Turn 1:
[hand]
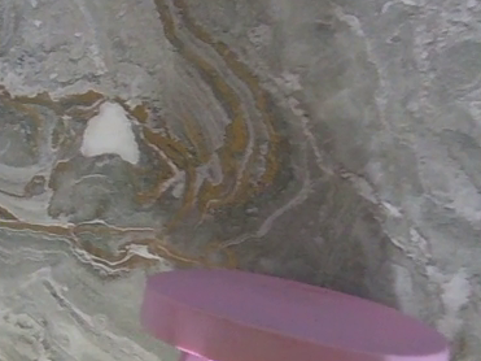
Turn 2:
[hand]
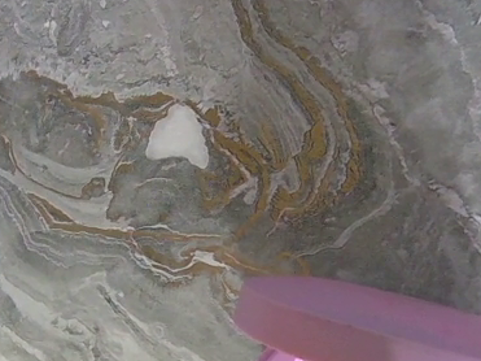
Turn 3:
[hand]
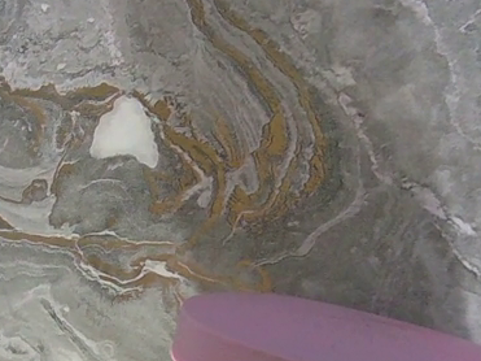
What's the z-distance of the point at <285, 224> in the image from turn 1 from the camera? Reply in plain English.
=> 13 cm, roughly.
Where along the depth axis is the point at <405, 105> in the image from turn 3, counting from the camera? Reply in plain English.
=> Roughly 11 cm from the viewpoint.
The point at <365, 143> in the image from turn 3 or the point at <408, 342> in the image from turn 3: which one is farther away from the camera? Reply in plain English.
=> The point at <365, 143> in the image from turn 3 is farther.
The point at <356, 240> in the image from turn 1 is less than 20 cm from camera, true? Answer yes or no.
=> yes
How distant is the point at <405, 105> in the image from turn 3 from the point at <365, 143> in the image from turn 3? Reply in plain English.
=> approx 1 cm
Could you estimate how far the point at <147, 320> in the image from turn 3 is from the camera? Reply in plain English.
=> Depth: 13 cm.
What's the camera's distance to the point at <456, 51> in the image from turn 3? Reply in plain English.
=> That's 11 cm.
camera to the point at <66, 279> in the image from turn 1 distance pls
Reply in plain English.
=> The depth is 16 cm.
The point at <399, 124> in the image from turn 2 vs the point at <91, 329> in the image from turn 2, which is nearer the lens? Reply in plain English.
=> The point at <399, 124> in the image from turn 2 is nearer.
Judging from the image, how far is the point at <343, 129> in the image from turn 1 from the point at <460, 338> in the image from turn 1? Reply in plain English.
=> I'd say 6 cm.
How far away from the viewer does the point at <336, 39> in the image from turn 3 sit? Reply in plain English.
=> About 12 cm.
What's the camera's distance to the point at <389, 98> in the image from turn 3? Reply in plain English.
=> Around 11 cm.
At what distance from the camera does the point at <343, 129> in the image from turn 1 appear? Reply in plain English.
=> 13 cm.
